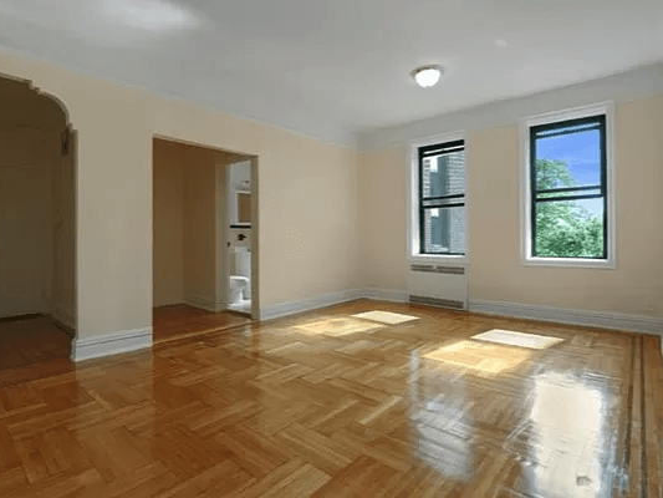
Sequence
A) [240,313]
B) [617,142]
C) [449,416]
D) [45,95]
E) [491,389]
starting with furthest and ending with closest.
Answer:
[240,313] > [617,142] > [45,95] > [491,389] > [449,416]

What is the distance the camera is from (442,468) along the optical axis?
1615 millimetres

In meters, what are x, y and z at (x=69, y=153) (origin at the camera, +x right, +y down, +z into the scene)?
(-2.44, -0.88, 3.59)

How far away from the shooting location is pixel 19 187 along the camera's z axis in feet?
15.6

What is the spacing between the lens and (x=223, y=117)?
415 cm

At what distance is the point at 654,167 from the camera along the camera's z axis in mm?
3827

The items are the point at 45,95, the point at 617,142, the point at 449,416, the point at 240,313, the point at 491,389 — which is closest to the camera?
the point at 449,416

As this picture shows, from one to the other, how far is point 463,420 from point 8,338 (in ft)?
14.0

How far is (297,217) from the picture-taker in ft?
16.7

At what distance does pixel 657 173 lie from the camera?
381 centimetres

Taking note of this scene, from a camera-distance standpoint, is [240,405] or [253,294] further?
[253,294]

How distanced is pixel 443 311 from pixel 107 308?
381 centimetres

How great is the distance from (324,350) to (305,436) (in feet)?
4.89

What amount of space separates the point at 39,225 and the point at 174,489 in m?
4.78

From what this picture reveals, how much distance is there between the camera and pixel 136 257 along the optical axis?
3483 mm

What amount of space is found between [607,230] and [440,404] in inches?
124

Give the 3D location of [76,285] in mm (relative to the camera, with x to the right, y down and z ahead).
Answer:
(-2060, 297, 3118)

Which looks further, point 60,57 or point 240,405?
point 60,57

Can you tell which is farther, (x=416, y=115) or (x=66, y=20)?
(x=416, y=115)

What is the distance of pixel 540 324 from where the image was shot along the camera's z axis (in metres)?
4.33

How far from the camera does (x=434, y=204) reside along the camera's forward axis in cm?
559

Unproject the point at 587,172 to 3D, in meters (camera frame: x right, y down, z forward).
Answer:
(2.82, -0.84, 4.32)

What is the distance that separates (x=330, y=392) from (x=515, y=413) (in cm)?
106
